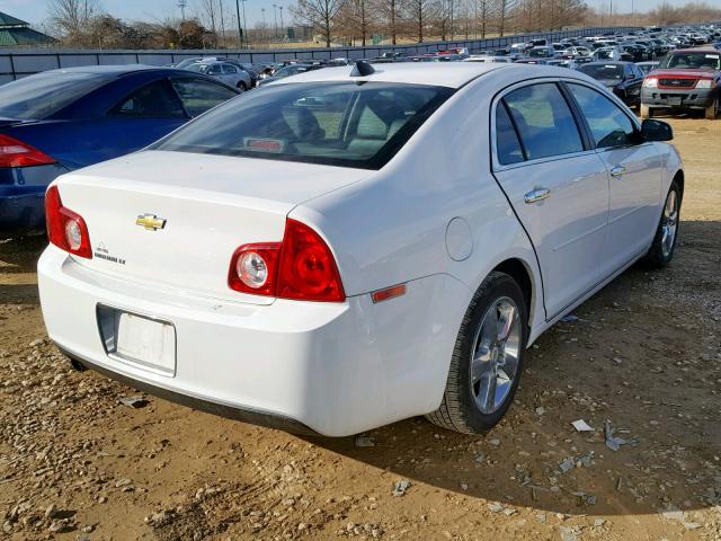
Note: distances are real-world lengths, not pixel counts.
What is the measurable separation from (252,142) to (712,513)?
239cm

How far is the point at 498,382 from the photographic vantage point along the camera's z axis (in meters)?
3.17

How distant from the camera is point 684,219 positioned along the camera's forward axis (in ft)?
24.1

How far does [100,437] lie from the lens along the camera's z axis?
310cm

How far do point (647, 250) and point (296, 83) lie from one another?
300 centimetres

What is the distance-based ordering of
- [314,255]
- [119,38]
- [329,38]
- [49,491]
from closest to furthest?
[314,255] < [49,491] < [119,38] < [329,38]

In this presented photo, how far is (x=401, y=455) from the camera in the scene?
2.97 metres

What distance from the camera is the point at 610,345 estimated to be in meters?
4.10

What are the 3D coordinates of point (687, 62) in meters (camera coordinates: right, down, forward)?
(8.94, -5.68, 18.97)

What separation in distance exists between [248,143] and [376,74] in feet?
2.69

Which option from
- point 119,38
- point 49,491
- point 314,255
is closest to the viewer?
point 314,255

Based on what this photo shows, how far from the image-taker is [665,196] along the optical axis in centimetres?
515

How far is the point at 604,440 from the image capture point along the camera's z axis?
121 inches

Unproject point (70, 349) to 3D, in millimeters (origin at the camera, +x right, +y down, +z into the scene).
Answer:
(-1199, 328, 2871)

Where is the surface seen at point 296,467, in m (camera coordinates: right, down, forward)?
(-0.26, 0.82, 2.88)

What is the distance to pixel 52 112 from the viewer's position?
17.4ft

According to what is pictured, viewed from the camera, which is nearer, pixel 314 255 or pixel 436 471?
pixel 314 255

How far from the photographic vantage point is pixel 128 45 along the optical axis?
192 feet

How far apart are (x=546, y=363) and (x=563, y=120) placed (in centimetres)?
135

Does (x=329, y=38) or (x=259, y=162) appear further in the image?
(x=329, y=38)

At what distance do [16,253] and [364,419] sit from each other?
4706 mm

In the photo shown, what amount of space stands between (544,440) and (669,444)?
1.79 ft
